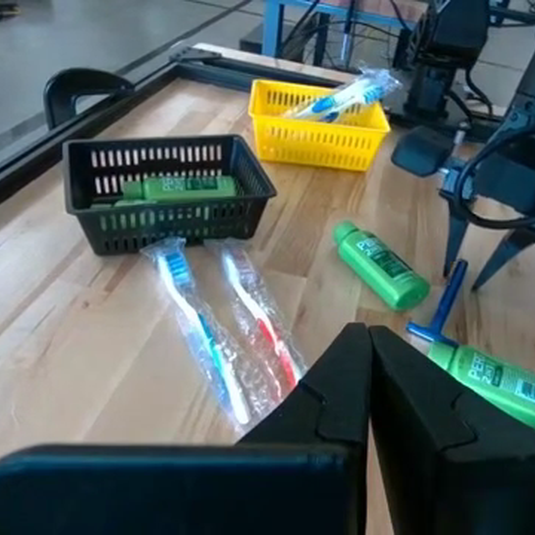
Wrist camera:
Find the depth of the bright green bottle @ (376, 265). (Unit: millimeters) 391 millimeters from the camera.
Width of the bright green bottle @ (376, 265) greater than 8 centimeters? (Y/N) N
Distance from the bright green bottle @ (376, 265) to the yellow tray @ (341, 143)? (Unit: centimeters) 19.2 centimeters
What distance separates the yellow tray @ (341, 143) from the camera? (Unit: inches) The depth is 20.7 inches.
